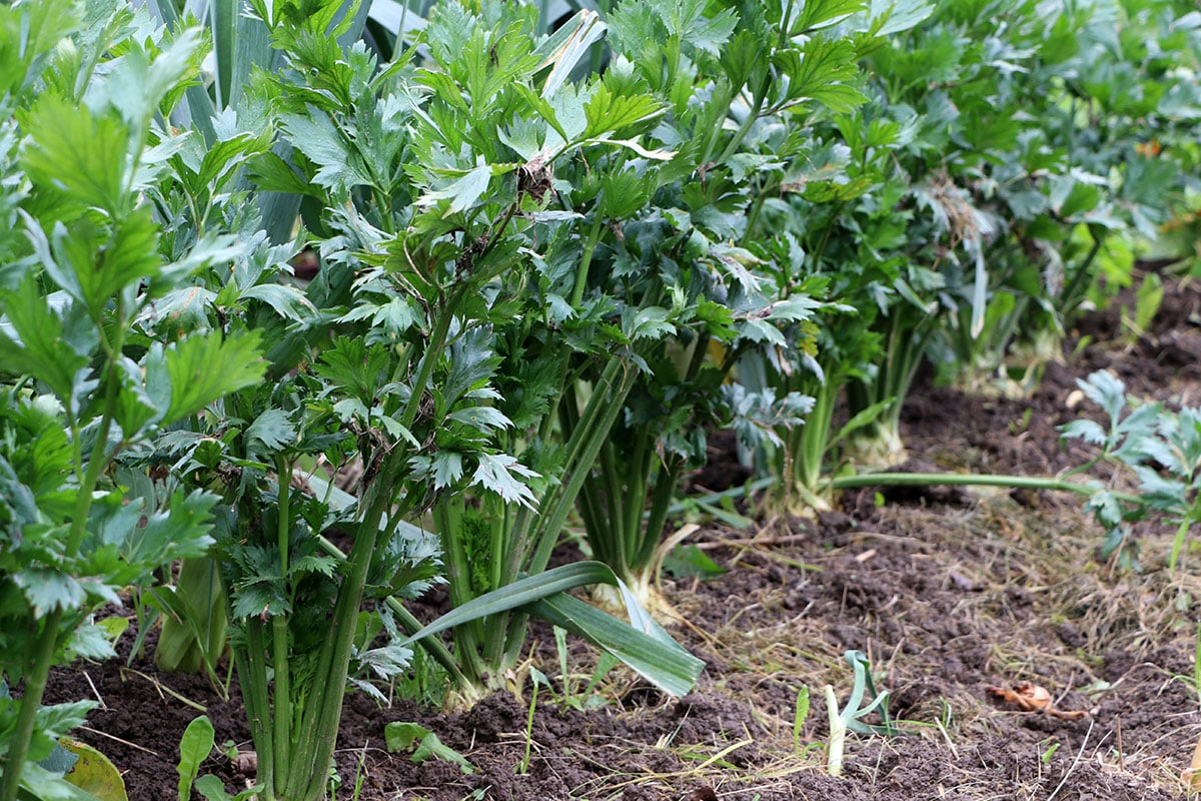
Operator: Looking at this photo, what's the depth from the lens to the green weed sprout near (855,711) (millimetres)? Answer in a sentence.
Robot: Relative to the camera, the green weed sprout near (855,711) sits at a depth of 1158 millimetres.
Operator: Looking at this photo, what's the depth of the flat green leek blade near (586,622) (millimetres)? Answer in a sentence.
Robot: Relative to the camera, the flat green leek blade near (586,622) sits at a depth of 1090 millimetres.
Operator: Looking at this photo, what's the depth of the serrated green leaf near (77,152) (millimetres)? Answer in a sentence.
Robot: Relative to the camera, the serrated green leaf near (77,152) sits at a depth of 777 millimetres.
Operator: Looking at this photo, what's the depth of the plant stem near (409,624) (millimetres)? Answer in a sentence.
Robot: Relative to the camera, the plant stem near (409,624) sits at a depth of 1124 millimetres.
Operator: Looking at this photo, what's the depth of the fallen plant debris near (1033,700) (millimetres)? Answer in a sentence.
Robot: Relative to the camera, the fallen plant debris near (1033,700) sits at a depth of 1254 millimetres.
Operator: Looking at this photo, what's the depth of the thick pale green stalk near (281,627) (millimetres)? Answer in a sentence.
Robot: Relative to the camera, the thick pale green stalk near (281,627) sits at a depth of 975 millimetres.
